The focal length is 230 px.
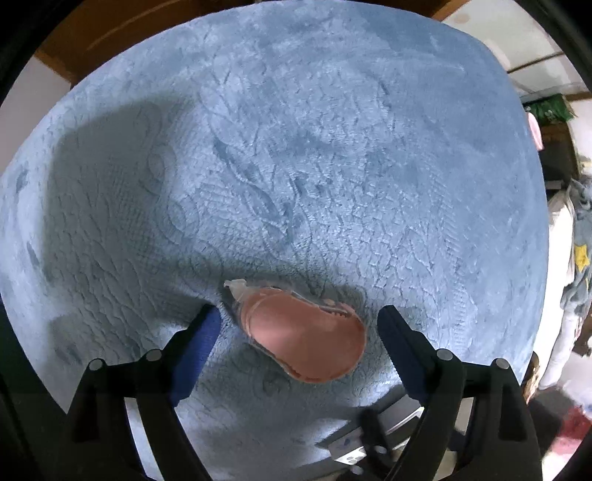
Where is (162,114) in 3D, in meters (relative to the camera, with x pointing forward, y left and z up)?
(0.088, 0.069, 0.069)

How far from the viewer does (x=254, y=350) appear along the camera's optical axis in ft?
0.372

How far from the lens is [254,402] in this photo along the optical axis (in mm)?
118

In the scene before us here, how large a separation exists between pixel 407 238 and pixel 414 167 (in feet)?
0.138

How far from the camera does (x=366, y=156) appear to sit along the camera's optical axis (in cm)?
10.9

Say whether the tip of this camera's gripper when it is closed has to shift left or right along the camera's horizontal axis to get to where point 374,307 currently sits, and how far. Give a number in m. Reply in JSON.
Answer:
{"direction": "right", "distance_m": 0.044}

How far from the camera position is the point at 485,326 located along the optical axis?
150 mm

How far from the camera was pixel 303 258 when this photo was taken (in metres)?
0.111

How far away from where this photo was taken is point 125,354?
0.327 ft

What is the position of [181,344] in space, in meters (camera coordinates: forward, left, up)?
(0.075, 0.045, -0.038)

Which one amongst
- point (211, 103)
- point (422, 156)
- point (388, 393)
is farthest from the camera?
point (388, 393)

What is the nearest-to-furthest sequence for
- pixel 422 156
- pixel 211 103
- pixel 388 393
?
pixel 211 103
pixel 422 156
pixel 388 393

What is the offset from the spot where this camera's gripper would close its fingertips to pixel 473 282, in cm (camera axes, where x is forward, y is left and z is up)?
(0.6, -13.7, 0.7)

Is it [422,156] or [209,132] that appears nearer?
[209,132]

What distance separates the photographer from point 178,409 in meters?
0.111

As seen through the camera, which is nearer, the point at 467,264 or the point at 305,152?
the point at 305,152

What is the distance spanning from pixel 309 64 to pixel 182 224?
10.9cm

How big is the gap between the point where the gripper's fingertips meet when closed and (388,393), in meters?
0.104

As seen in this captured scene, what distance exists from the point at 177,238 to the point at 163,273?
2.0cm

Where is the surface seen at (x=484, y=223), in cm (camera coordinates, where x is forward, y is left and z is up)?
(13.2, -14.6, 1.9)

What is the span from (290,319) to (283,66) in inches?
5.12

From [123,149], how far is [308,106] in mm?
101

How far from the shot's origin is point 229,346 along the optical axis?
110 millimetres

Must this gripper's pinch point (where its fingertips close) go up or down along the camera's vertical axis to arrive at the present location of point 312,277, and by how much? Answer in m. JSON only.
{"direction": "up", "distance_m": 0.020}

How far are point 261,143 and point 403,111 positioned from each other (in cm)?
8.8

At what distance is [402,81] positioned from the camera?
10.6 centimetres
